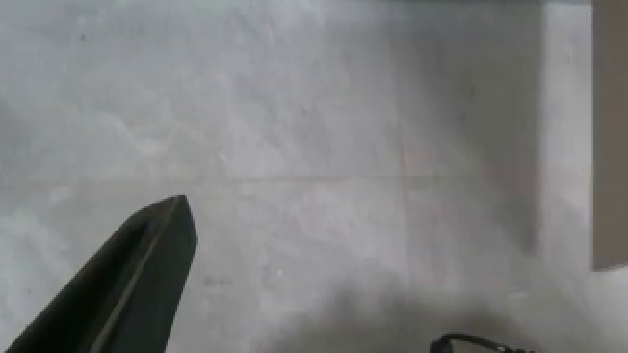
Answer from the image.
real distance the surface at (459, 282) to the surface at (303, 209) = 0.232m
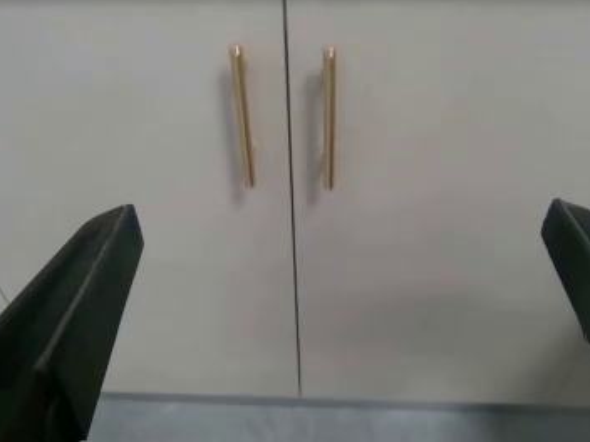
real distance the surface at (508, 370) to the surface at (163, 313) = 0.512m
